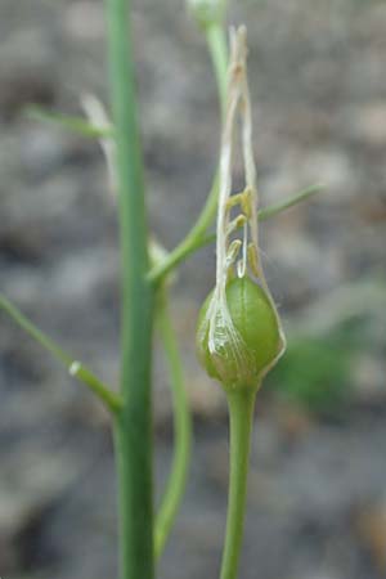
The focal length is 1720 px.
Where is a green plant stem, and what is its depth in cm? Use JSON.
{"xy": [178, 431], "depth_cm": 13.4}
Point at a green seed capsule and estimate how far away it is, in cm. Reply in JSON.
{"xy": [238, 335], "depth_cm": 10.0}
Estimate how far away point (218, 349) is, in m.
0.101
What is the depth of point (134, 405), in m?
0.116
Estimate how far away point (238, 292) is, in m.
0.100
